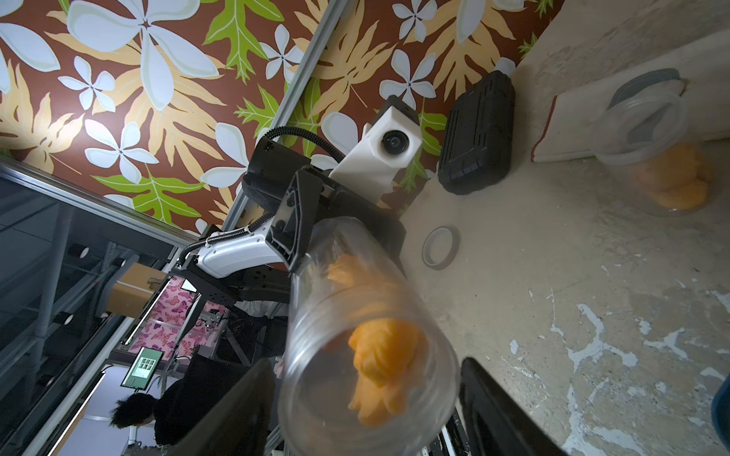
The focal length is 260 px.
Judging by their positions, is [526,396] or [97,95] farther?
[97,95]

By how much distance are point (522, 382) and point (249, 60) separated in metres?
0.731

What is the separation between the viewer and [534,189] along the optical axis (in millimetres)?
430

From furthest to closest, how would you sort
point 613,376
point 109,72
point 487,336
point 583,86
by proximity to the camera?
point 109,72
point 583,86
point 487,336
point 613,376

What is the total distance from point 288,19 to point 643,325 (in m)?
0.721

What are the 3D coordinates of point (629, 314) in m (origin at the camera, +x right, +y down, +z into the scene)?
(0.285, 0.088, 0.274)

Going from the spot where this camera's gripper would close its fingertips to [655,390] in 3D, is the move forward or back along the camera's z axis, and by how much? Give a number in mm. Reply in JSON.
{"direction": "forward", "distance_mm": 144}

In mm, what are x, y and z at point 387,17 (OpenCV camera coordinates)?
(53, -430, 562)

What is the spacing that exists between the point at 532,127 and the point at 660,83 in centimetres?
16.9

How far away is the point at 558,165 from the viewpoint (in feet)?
1.346

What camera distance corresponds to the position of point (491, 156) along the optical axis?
0.468 m

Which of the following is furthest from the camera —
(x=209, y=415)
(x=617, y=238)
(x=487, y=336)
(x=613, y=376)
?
(x=487, y=336)

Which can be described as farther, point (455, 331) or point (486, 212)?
point (486, 212)

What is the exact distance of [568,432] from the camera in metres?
0.276

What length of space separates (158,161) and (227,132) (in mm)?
186

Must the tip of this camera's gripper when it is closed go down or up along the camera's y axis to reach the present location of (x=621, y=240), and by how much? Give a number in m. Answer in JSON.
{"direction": "up", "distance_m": 0.036}

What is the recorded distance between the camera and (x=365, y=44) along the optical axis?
1.902 ft

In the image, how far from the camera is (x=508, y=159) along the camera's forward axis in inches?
19.04

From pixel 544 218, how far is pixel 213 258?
20.53 inches

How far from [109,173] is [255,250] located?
546mm

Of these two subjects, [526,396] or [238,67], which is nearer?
[526,396]

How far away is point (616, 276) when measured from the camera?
29.5cm

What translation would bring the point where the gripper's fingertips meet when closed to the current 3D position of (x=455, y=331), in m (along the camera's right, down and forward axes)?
(0.160, 0.119, 0.351)

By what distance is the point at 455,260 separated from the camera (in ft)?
1.678

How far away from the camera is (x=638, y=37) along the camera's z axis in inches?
15.24

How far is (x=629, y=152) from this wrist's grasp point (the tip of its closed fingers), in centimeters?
30.1

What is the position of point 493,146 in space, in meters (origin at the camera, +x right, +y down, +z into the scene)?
(0.239, -0.139, 0.471)
